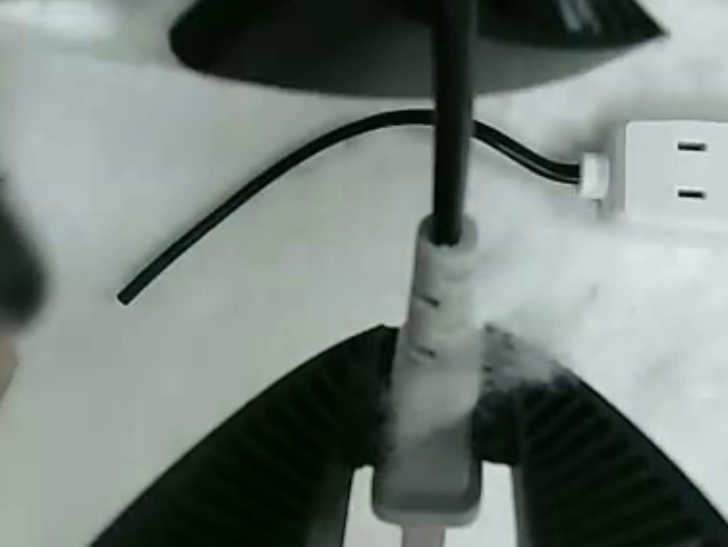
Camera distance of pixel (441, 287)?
4.4 inches
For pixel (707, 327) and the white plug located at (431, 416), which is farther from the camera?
pixel (707, 327)
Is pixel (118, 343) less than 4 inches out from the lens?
no
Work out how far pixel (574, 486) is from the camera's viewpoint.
3.9 inches
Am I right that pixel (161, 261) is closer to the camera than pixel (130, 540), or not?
no
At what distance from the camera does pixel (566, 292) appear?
8.5 inches
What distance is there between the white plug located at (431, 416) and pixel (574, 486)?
1.0 inches
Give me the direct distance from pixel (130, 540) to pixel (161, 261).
5.1 inches
